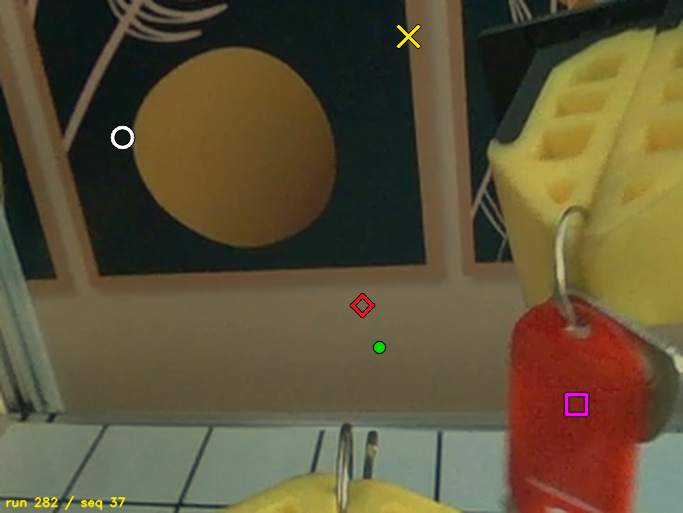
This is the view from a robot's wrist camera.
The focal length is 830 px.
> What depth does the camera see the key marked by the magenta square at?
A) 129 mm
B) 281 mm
A) 129 mm
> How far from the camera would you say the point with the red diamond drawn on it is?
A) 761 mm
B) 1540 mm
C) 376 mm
A) 761 mm
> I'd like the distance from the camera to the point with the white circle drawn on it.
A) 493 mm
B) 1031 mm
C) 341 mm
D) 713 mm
D) 713 mm
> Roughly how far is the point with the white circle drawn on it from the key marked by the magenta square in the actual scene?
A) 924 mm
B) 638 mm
B) 638 mm
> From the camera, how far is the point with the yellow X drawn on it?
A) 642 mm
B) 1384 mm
A) 642 mm
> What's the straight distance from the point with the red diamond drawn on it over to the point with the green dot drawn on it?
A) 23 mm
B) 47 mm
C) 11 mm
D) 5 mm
B) 47 mm
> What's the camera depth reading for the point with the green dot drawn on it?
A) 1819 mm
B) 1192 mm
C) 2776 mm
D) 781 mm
D) 781 mm
